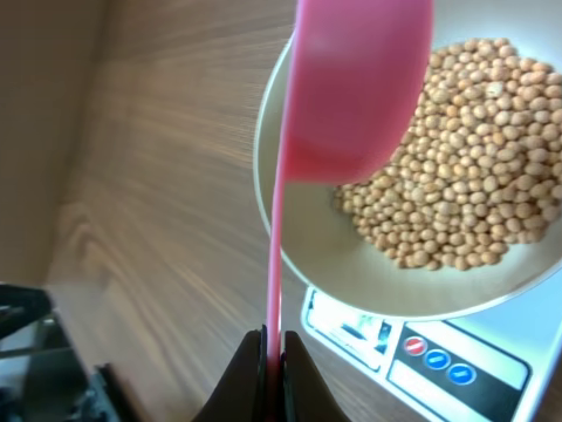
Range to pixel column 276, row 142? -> About 22.6 cm
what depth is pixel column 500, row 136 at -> About 17.7 cm
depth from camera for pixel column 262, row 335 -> About 8.8 cm
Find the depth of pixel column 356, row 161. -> About 10.8 cm
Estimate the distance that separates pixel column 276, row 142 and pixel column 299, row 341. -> About 15.8 cm
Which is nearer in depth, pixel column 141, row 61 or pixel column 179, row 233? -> Pixel column 179, row 233
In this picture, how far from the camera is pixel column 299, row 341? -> About 8.5 cm
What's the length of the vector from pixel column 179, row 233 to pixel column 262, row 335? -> About 39.5 cm
